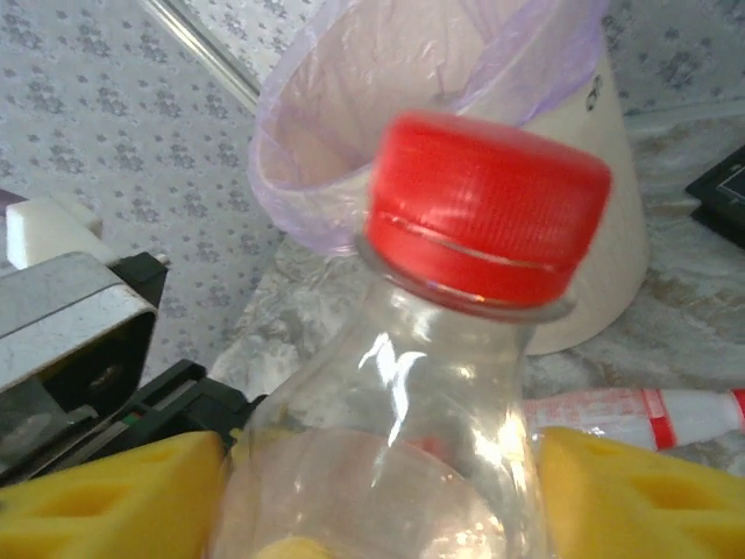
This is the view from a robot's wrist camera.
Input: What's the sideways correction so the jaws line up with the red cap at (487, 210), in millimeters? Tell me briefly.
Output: 18 millimeters right or so.
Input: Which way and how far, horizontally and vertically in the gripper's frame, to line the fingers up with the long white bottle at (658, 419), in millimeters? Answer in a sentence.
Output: The alignment correction needed for the long white bottle at (658, 419) in the gripper frame is 207 millimeters right and 161 millimeters down.
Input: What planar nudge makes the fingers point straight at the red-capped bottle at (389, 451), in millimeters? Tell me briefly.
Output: 2 millimeters right and 6 millimeters up, then it's aligned.
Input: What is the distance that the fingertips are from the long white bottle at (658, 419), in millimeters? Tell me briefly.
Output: Around 320 millimeters to the long white bottle at (658, 419).
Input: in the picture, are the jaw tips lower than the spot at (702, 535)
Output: No.
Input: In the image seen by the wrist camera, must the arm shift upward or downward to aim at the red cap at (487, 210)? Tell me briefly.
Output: Up, toward the red cap at (487, 210).
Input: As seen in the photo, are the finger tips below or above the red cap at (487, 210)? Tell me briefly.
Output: The finger tips appear below the red cap at (487, 210) in the photo.
